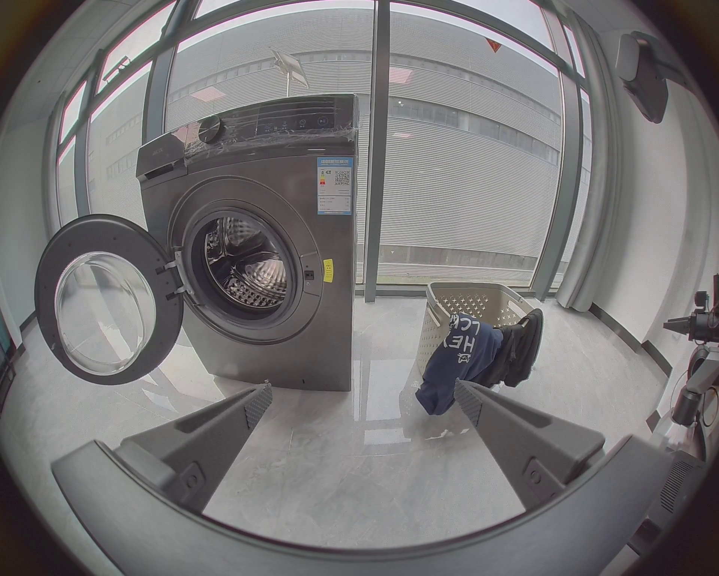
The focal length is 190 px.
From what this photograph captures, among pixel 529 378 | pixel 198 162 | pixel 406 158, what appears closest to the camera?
pixel 198 162

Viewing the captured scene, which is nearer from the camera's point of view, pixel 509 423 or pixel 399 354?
pixel 509 423

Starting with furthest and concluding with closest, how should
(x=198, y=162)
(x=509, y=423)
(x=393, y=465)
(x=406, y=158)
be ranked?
1. (x=406, y=158)
2. (x=393, y=465)
3. (x=198, y=162)
4. (x=509, y=423)

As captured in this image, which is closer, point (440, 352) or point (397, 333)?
point (440, 352)

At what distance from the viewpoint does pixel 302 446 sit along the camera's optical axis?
47.5cm

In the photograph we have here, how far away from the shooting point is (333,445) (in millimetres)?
486

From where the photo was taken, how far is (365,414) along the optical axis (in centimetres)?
58.8

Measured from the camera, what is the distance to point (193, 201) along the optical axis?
0.34 m

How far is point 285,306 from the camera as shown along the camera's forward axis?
18.89 inches

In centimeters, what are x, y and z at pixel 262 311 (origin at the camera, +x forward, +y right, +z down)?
(54.6, -28.8, 7.0)

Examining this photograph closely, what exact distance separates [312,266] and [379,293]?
2.942ft

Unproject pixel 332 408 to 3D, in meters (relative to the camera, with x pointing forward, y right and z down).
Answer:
(0.601, -0.090, 0.416)

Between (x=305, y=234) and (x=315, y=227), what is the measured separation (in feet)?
0.10

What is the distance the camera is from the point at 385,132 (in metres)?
0.78

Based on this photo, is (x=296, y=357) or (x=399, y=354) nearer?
(x=296, y=357)

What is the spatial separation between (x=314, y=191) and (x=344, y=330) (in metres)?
0.34

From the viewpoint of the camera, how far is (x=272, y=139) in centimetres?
28.8

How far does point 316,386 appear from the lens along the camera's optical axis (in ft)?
2.08

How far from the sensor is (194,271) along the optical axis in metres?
0.43

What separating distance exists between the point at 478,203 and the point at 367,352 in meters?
1.16

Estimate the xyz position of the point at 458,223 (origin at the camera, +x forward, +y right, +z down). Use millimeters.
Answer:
(1162, 655, -423)

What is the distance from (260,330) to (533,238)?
6.196ft

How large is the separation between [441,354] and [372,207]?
0.77 meters
